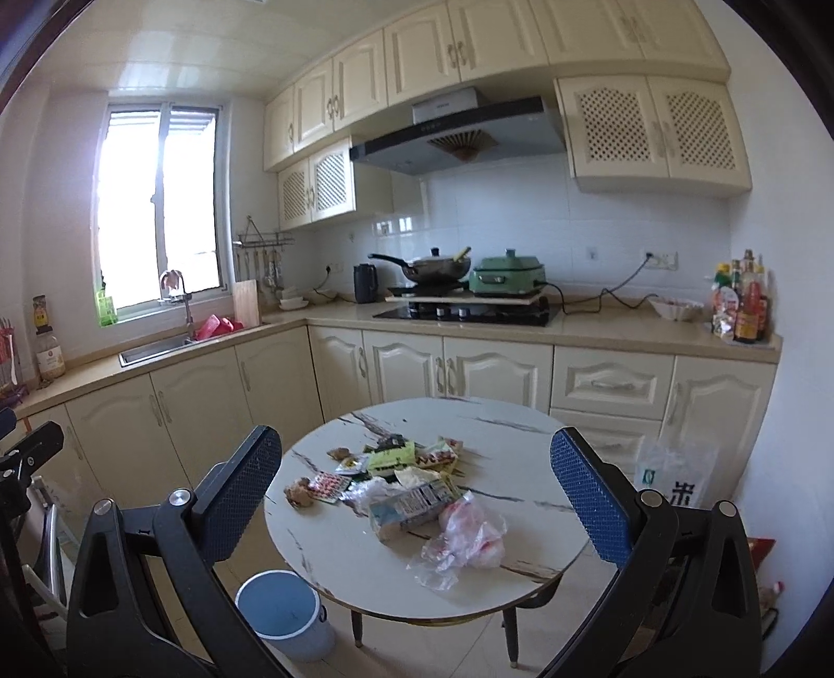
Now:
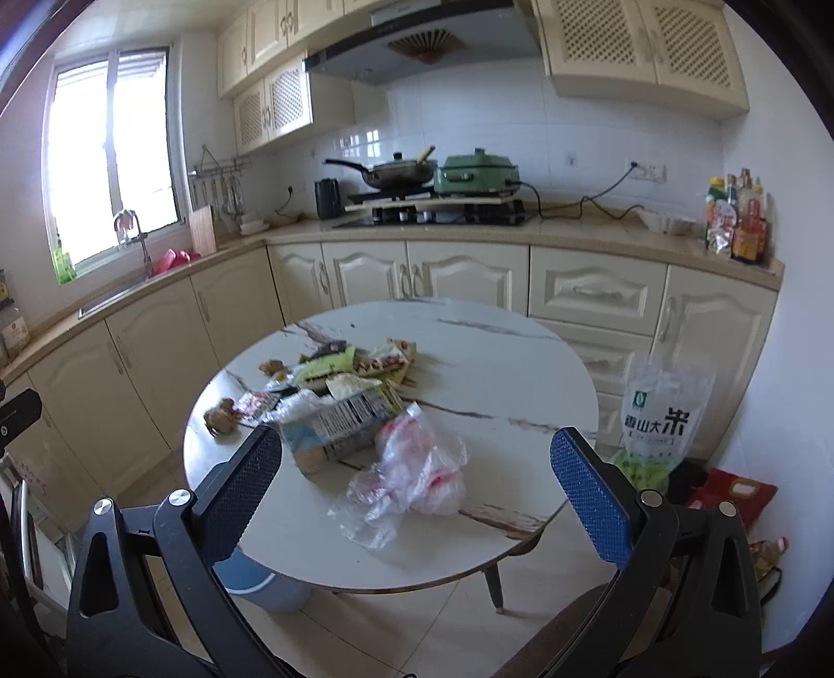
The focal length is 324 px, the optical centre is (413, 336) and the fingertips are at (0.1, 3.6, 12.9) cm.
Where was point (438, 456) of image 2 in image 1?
[487, 528]
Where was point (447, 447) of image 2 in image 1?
[492, 521]
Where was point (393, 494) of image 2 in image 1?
[455, 554]
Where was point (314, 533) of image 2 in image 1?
[391, 582]
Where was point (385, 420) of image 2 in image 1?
[447, 503]
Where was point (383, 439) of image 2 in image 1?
[446, 517]
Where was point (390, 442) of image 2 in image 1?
[452, 518]
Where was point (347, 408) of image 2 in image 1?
[420, 494]
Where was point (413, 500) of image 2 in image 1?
[469, 558]
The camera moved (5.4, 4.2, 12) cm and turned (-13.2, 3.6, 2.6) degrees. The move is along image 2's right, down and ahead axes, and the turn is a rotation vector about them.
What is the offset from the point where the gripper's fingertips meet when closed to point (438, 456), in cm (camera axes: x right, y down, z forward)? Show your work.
Match in image 1: (487, 528)
Lens distortion: too large to triangulate
Depth ~ 26.4 cm
Right of the camera ~ 2.2 cm
Down from the camera ~ 10.3 cm
Offset = (right, down, depth) - fingertips = (2.2, 10.3, 26.4) - (0.1, 3.6, 12.9) = (2.1, 6.7, 13.5) cm
Between the fingers? no
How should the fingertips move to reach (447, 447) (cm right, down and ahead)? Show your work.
Match in image 1: (492, 521)
Lens distortion: too large to triangulate
Depth ~ 29.8 cm
Right of the camera ~ 3.3 cm
Down from the camera ~ 10.6 cm
Offset = (right, down, depth) - fingertips = (3.3, 10.6, 29.8) - (0.1, 3.6, 12.9) = (3.2, 7.0, 16.9) cm
Between the fingers? no
